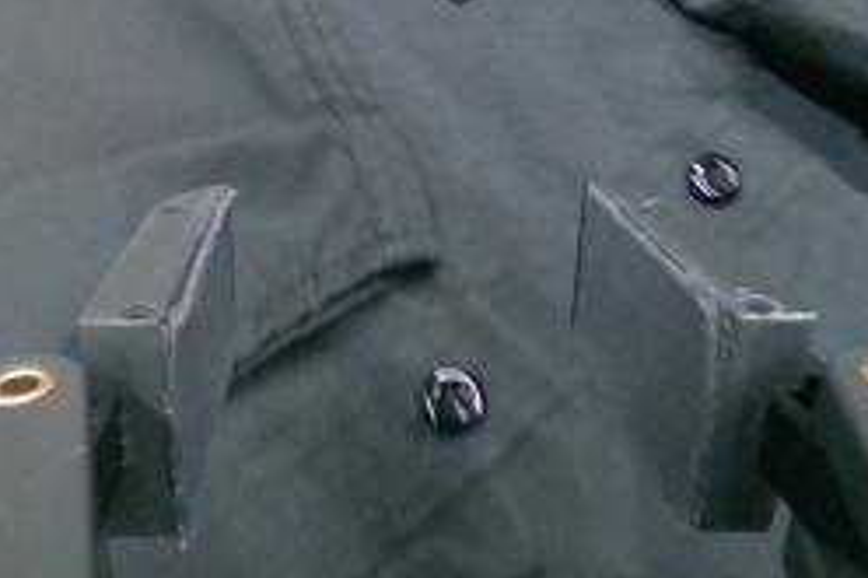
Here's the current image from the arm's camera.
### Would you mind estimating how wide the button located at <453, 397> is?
The button located at <453, 397> is approximately 0.011m in width.

